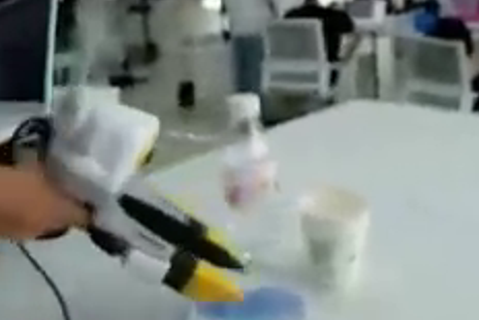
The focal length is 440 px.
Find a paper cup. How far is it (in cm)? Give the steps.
Location: (335, 213)
Edge pixels: (334, 188), (334, 290)
Span in pixels = 290 - 188 = 102 px
Physical span ≈ 10.1 cm
Distance = focal length · physical span / span in pixels = 440 · 10.1 / 102 = 43.6 cm
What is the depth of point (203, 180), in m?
0.740
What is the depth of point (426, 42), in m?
2.408
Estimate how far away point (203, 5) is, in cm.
484.1
